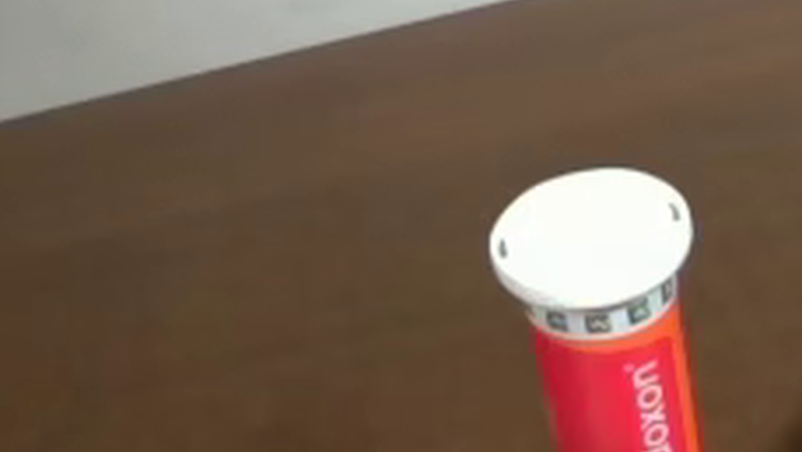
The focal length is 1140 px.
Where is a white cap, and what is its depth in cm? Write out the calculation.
Location: (593, 233)
Edges: (492, 240), (691, 240)
Size in pixels = 691 - 492 = 199 px
True size ≈ 3.2 cm
Distance = focal length · true size / size in pixels = 1140 · 3.2 / 199 = 18.3 cm
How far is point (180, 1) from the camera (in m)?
0.60
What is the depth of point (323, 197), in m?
0.49
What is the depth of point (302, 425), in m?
0.37
